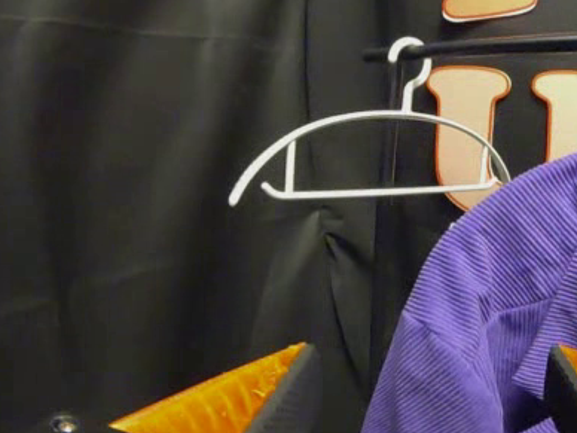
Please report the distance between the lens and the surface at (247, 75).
About 83.4cm.
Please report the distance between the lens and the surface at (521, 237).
About 26.2cm.
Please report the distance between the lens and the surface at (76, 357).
About 58.3cm.
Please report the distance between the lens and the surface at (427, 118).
About 48.3cm.
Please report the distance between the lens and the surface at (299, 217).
About 97.1cm.
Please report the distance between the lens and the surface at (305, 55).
About 97.0cm.
